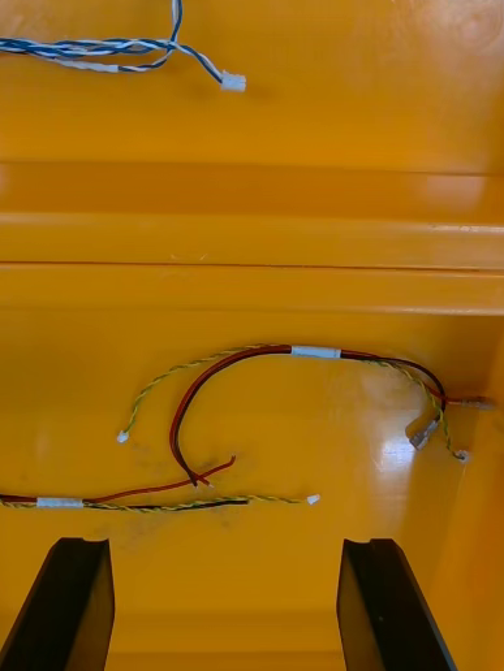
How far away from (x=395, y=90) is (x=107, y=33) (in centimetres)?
11.0

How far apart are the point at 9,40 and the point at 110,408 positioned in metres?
0.160

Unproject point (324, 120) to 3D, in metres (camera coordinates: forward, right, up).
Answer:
(0.196, 0.028, 0.084)

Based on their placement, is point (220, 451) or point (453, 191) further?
point (220, 451)

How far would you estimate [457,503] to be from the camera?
29.4 centimetres

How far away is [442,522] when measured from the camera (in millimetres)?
301

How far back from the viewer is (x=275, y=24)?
179 mm

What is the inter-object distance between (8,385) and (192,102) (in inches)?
6.00

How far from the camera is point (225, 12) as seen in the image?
0.578ft

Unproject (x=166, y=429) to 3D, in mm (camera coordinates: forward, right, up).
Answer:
(255, -43, -46)

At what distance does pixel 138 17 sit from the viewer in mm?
174

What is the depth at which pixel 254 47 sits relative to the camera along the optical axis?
0.182 m

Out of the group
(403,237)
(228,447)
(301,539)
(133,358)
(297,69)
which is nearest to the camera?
(403,237)

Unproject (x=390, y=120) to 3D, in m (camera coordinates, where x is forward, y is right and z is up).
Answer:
(0.199, 0.054, 0.085)

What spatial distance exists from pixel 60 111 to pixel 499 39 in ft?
0.551

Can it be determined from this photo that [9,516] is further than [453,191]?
Yes

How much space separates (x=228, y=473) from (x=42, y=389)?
0.339 feet

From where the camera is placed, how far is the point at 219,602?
31.6 cm

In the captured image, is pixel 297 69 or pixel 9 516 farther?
pixel 9 516

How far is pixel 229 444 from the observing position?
26.3cm

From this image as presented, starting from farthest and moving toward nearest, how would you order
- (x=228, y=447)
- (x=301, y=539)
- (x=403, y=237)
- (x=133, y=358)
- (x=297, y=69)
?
(x=301, y=539) > (x=228, y=447) > (x=133, y=358) > (x=297, y=69) > (x=403, y=237)

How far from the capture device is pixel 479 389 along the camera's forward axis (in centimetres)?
26.2

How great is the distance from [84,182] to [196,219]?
0.054 metres
